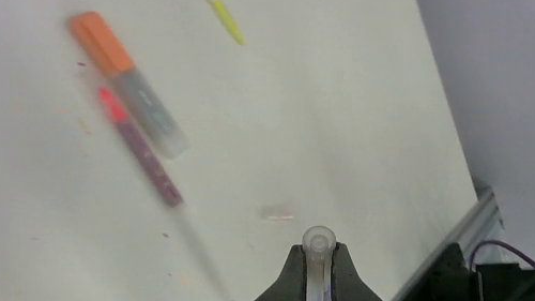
If the image is revealed gradually from the bottom up, which of the orange-ended stubby cap at column 90, row 28 or the slim purple pen at column 119, row 116 appears first?
the slim purple pen
From the camera's view, can you rule out the slim purple pen at column 119, row 116 being to the right of the yellow pen at column 216, row 3?
yes
If the yellow pen at column 216, row 3 slid steadily leftward across the picture while the slim purple pen at column 119, row 116 stayed put, would their side-to-side gap shrink at first?
yes
